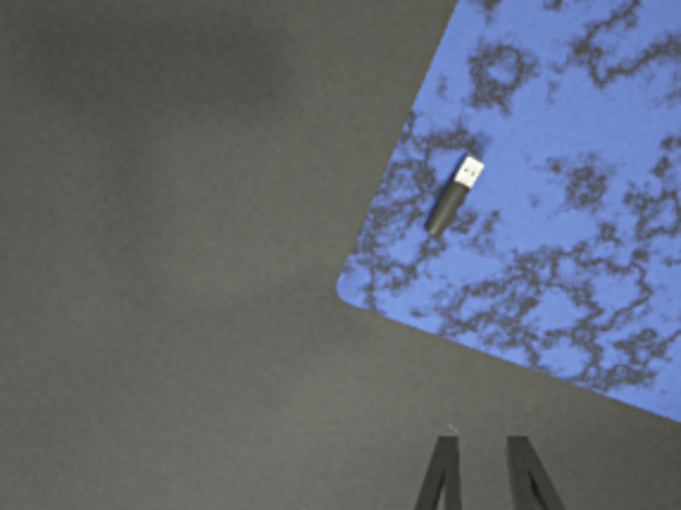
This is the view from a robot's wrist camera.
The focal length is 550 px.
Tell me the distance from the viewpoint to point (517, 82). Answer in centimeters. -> around 23.4 centimeters
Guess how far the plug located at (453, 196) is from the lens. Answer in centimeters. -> around 24.9 centimeters
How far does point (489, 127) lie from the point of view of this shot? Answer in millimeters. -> around 244 millimeters
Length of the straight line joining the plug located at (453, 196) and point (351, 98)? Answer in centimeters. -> around 6.0 centimeters
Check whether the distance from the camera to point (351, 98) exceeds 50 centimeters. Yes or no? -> no
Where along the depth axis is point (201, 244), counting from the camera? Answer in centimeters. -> around 29.1 centimeters
